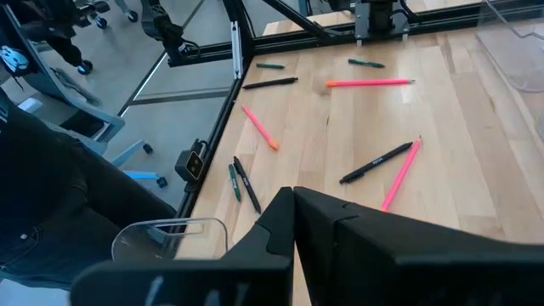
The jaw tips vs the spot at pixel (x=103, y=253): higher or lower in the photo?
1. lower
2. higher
2
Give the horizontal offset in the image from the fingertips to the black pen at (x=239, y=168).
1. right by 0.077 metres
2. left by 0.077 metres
2
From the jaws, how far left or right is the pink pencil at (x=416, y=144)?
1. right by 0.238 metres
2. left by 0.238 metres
1
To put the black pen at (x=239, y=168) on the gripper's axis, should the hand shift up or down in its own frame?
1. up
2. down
2
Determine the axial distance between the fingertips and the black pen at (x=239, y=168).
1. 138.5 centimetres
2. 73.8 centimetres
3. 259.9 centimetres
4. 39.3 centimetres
4
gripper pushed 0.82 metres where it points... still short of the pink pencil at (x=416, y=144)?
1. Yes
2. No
2
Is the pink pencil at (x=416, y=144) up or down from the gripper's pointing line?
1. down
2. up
1
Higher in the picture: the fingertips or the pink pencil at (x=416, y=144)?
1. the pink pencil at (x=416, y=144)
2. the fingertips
1
